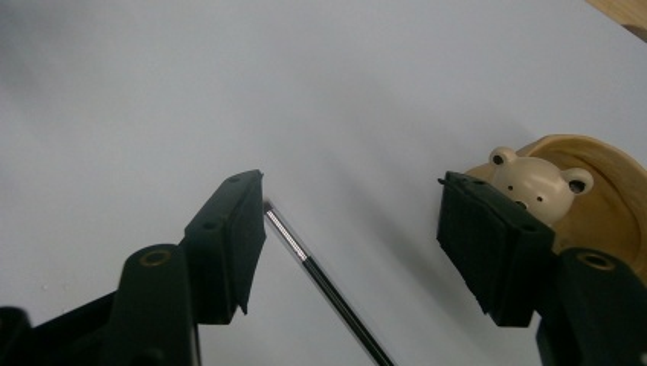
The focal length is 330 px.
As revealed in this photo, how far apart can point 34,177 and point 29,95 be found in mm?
68

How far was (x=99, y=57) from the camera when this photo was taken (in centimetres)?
26.2

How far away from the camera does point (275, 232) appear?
22.3 centimetres

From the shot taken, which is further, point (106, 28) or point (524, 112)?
point (106, 28)

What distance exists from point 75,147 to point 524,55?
34.5 centimetres

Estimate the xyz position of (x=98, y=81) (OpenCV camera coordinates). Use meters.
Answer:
(-0.175, -0.079, 0.257)

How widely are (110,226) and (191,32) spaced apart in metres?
0.161

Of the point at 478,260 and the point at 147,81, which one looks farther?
the point at 147,81

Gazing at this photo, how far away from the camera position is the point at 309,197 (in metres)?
0.229

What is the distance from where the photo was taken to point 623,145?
0.233 metres

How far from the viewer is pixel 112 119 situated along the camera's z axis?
24.8 centimetres

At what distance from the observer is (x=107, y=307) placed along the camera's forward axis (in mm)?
65

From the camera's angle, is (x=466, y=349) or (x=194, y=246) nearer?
(x=194, y=246)

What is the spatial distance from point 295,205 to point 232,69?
11.9 cm

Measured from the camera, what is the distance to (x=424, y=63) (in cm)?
25.4

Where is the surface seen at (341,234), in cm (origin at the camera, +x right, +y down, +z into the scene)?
(1.2, 3.4, 22.1)

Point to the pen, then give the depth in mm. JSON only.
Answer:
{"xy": [325, 284], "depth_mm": 213}

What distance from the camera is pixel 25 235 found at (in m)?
0.226

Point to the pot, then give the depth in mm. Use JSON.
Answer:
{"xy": [603, 183], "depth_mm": 166}
